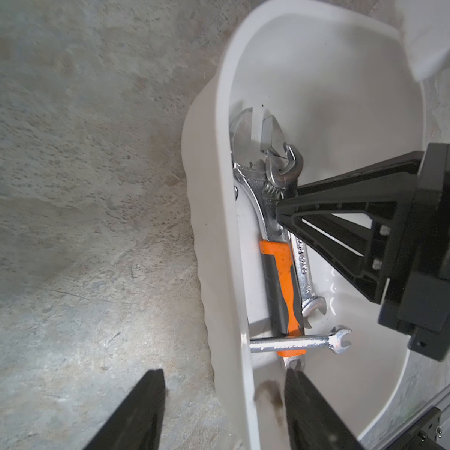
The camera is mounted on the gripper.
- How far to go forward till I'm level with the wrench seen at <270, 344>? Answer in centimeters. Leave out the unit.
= 7.1
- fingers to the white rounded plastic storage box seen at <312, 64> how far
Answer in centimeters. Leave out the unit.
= 16.0
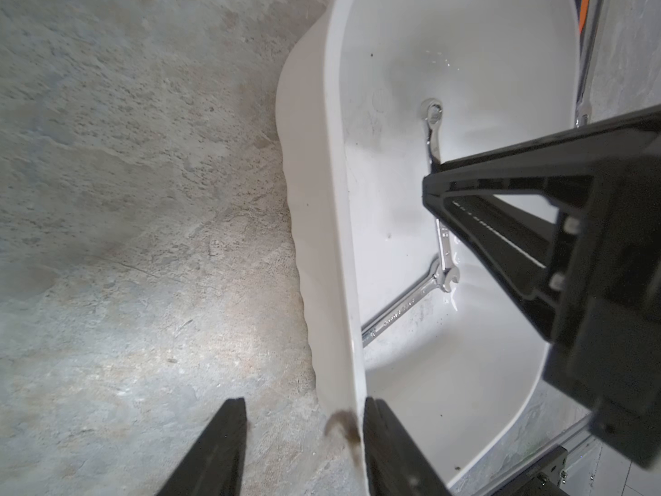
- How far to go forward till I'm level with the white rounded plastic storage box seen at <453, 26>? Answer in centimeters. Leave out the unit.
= 13.2
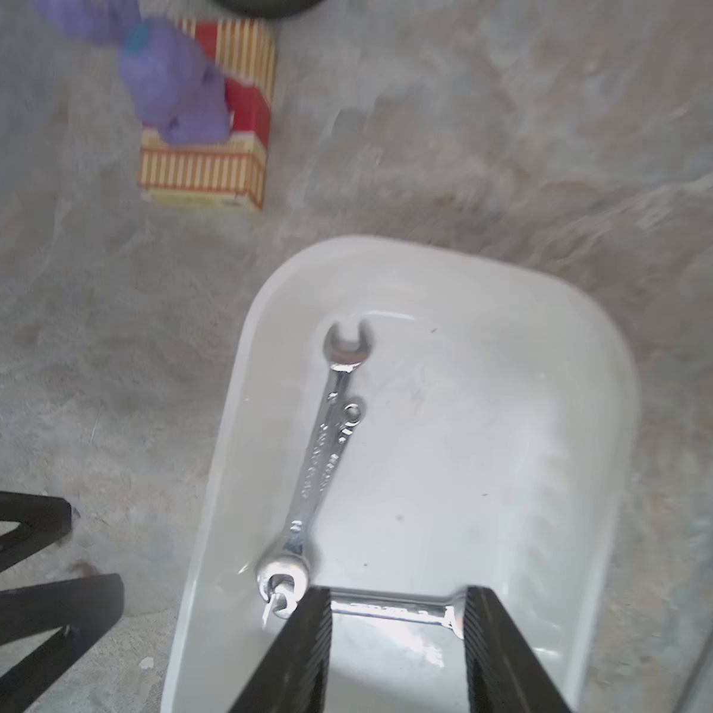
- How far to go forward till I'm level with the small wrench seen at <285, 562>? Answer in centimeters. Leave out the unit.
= 9.7
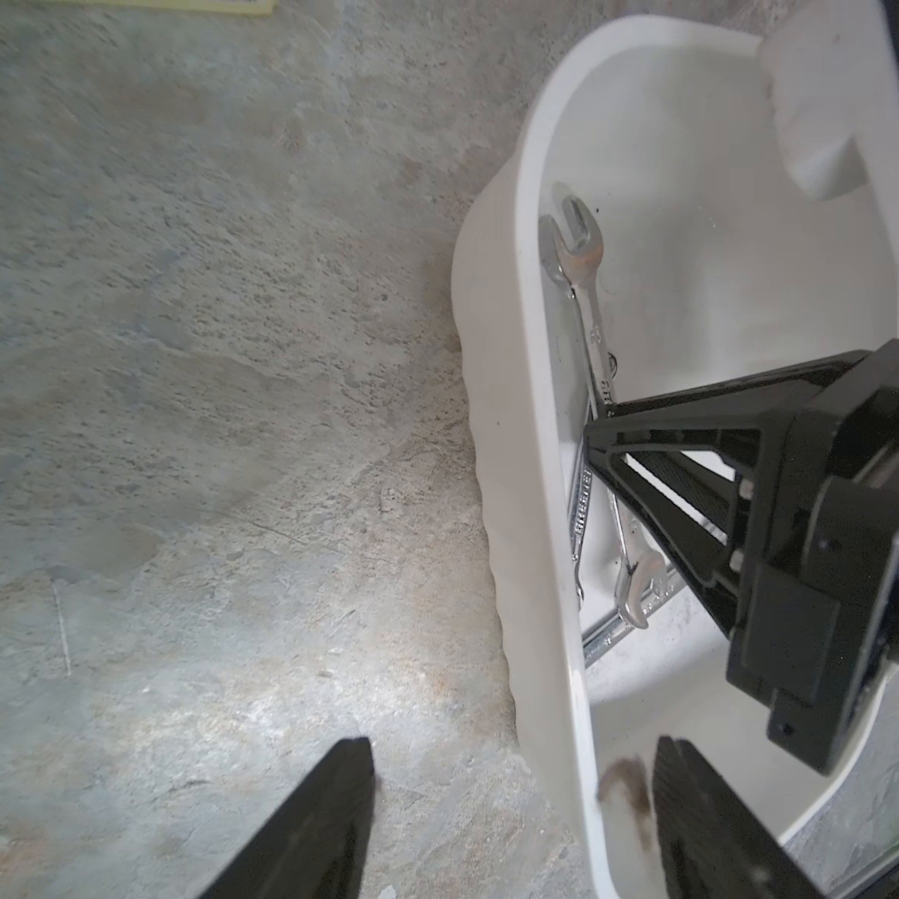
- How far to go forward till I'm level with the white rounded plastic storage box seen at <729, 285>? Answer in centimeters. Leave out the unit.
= 16.0
